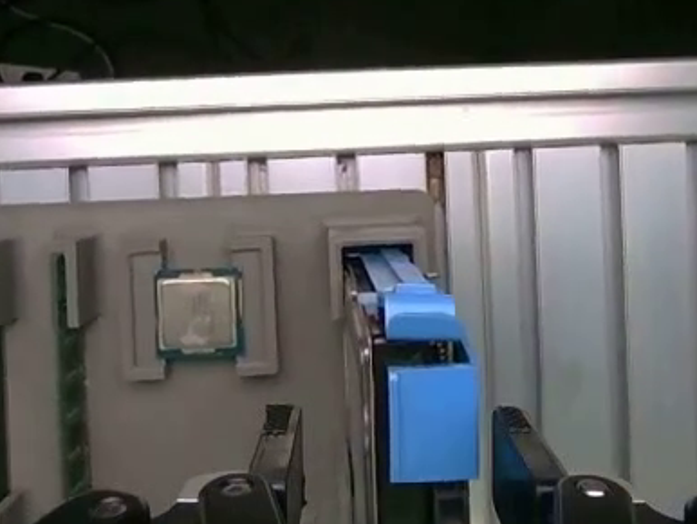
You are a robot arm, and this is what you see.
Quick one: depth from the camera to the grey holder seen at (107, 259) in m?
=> approximately 0.306 meters
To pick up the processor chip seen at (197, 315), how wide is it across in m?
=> approximately 0.035 meters
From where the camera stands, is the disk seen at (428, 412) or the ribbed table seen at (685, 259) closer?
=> the disk
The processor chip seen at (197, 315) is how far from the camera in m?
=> approximately 0.298 meters
